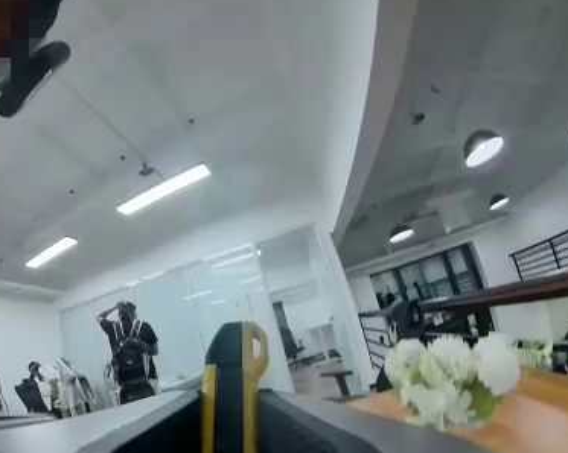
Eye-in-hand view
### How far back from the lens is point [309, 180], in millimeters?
about 3705 mm

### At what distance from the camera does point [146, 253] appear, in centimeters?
about 356.6 cm

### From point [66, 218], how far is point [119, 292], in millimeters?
about 1742 mm

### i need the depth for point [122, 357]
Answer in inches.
about 55.9 in

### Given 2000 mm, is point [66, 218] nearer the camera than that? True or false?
false

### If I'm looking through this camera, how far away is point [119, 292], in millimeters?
about 3327 mm

